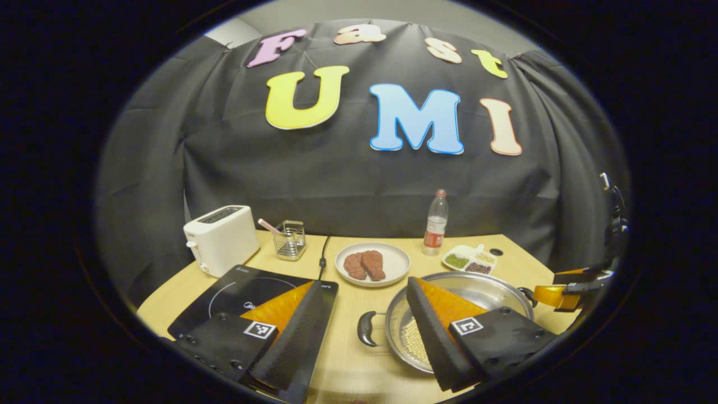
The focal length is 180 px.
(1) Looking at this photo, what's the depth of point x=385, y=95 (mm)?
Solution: 548 millimetres
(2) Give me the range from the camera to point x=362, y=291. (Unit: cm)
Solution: 39.1 centimetres
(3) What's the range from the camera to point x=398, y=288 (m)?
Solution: 0.397 metres
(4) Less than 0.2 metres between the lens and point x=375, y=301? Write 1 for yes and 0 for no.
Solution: 0
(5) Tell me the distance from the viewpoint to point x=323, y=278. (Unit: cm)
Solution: 44.5 centimetres
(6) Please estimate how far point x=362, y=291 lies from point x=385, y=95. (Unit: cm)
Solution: 72.8 centimetres
